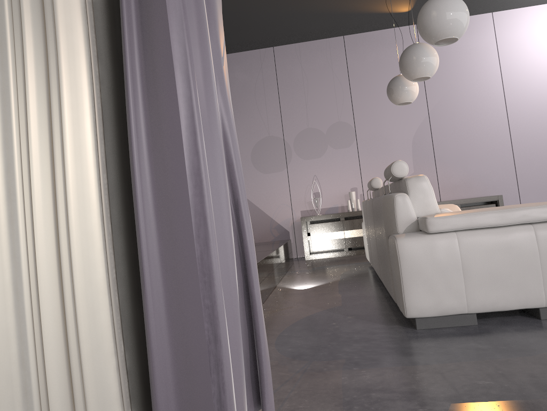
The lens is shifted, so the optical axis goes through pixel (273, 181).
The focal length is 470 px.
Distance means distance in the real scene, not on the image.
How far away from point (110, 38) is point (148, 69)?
0.70 ft

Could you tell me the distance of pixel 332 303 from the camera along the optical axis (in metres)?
3.14

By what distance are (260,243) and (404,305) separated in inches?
143

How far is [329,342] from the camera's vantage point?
2.23 meters

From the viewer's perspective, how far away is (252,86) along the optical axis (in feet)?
22.2

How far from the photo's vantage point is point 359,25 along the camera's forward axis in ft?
20.7

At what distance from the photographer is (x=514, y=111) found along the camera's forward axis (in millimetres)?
6279

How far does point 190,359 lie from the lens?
33.6 inches

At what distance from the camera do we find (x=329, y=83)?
21.7 feet

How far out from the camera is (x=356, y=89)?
6.57 meters

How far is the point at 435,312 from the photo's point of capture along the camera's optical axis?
7.36 ft

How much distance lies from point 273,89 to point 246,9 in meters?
1.46

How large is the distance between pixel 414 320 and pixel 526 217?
0.72 meters

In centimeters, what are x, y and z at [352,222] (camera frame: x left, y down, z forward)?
(-101, 52, 605)

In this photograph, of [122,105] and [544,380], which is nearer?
[122,105]

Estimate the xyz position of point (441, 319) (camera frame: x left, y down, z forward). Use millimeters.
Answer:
(-804, 657, 2263)

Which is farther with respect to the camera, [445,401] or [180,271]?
[445,401]

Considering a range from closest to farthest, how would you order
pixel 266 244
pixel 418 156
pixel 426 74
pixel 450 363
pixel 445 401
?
pixel 445 401 → pixel 450 363 → pixel 426 74 → pixel 266 244 → pixel 418 156

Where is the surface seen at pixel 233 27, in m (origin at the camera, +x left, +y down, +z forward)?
(0.50, -1.93, 5.91)

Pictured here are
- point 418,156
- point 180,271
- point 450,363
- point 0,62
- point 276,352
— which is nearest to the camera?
point 0,62

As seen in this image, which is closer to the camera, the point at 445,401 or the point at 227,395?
the point at 227,395

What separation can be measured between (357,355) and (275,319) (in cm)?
93

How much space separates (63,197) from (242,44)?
602cm
